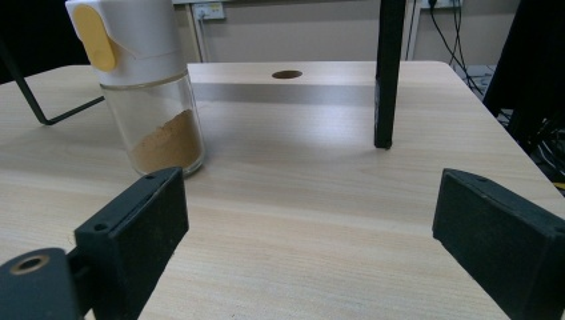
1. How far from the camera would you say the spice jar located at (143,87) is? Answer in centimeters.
about 22.9 cm
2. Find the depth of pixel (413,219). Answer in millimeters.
about 215 mm
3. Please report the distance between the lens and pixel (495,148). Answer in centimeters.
about 29.1 cm
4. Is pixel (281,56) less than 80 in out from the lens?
yes
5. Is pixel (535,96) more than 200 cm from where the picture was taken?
no
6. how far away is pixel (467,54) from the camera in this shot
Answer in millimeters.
about 1293 mm
